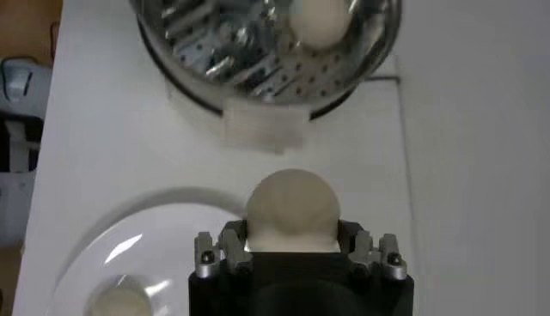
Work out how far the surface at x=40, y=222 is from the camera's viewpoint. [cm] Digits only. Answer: 38.1
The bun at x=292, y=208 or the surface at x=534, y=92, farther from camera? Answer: surface at x=534, y=92
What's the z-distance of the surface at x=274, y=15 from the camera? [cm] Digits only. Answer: 35.6
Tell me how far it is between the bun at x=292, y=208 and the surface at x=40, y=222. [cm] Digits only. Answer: 38.0
